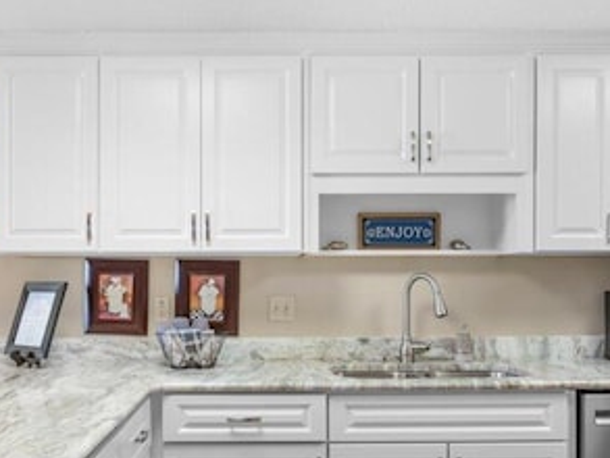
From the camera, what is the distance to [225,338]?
306 cm

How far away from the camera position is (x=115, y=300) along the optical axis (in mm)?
3058

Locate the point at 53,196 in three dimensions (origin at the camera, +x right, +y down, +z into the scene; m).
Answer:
(-1.03, -0.13, 2.76)

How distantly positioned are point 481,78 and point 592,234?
2.54 feet

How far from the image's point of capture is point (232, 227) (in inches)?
110

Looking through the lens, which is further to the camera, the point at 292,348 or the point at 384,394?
the point at 292,348

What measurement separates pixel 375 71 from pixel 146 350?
60.7 inches

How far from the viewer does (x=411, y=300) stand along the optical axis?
3.15 metres

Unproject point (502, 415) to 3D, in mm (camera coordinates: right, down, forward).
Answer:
(716, 684, 2528)

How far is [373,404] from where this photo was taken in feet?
8.17

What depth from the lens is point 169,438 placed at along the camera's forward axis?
2402mm

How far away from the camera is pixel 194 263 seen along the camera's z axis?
3089mm

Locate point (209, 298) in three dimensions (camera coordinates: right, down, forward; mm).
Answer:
(-437, 319, 3083)

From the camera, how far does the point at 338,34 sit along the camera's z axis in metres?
2.87

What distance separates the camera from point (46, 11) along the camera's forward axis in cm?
262

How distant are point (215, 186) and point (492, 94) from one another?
3.85ft

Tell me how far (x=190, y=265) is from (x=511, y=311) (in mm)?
1468

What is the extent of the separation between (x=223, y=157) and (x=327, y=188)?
44 centimetres

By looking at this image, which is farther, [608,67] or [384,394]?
[608,67]

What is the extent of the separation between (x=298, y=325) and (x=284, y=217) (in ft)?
1.89

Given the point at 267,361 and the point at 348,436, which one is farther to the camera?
the point at 267,361
